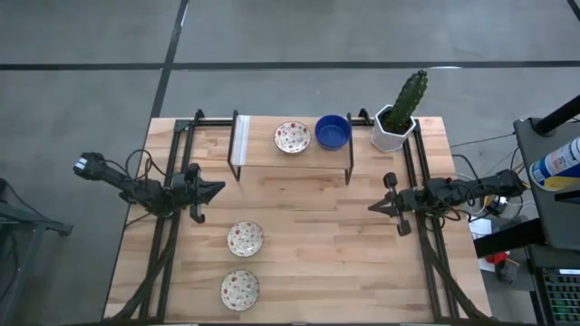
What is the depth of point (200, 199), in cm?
81.7
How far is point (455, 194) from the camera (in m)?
0.838
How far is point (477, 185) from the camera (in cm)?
85.8
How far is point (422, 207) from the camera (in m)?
0.850
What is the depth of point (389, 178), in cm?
86.8
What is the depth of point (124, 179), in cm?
86.1
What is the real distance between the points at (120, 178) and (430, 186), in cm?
89.1
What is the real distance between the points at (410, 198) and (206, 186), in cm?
57.7
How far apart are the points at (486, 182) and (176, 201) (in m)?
0.912
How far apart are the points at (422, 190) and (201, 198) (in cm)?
64.6
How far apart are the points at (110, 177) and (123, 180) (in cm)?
3.8
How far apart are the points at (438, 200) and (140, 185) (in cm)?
81.4
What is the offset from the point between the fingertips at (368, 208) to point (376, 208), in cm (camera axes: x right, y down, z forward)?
2.1, -0.2, -1.1
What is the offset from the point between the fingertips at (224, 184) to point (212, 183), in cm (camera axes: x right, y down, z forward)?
-3.4, -0.3, -0.2
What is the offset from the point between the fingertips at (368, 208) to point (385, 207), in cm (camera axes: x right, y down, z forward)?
4.7, -0.5, -1.7
